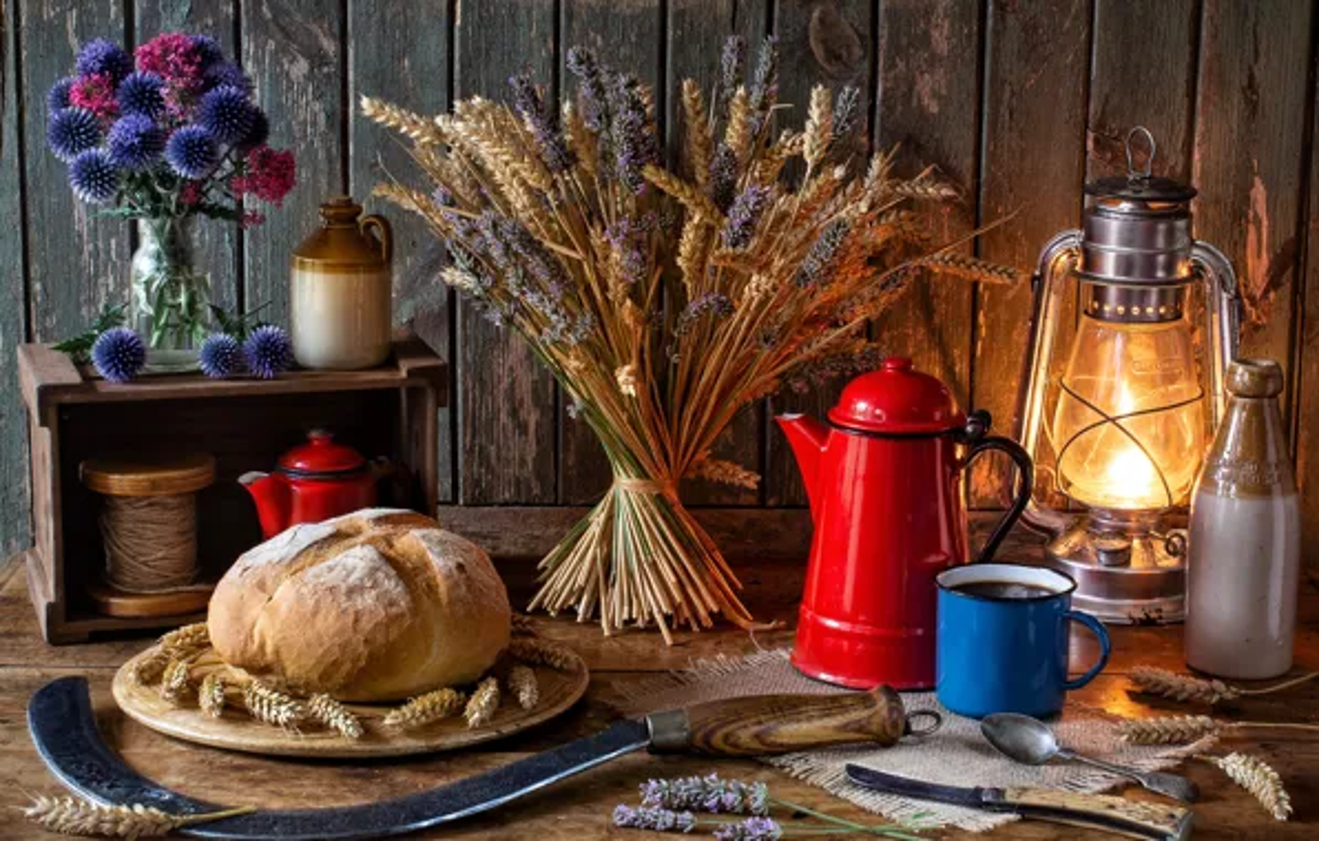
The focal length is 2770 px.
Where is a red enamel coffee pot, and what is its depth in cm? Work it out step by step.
Pixel: (886, 523)
Opposite edges: (857, 687), (910, 361)
Apparent size = √((910 − 857)² + (687 − 361)²) = 330 px
Real size ≈ 19.4 cm
Distance = focal length × real size / apparent size = 2770 × 19.4 / 330 = 162.8 cm
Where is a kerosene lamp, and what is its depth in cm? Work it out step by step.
Pixel: (1127, 390)
Opposite edges: (1109, 620), (1145, 129)
Apparent size = √((1145 − 1109)² + (620 − 129)²) = 492 px
Real size ≈ 31.7 cm
Distance = focal length × real size / apparent size = 2770 × 31.7 / 492 = 178.5 cm
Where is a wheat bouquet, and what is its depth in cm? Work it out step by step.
Pixel: (667, 288)
Opposite edges: (636, 80), (667, 638)
Apparent size = √((667 − 636)² + (638 − 80)²) = 559 px
Real size ≈ 34.5 cm
Distance = focal length × real size / apparent size = 2770 × 34.5 / 559 = 171.0 cm
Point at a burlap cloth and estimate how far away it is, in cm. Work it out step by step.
Pixel: (908, 753)
Opposite edges: (620, 691), (1205, 749)
Apparent size = √((1205 − 620)² + (749 − 691)²) = 588 px
Real size ≈ 32.8 cm
Distance = focal length × real size / apparent size = 2770 × 32.8 / 588 = 154.5 cm
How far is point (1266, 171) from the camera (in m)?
1.869
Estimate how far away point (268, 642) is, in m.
1.553
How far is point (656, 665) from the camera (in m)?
1.685
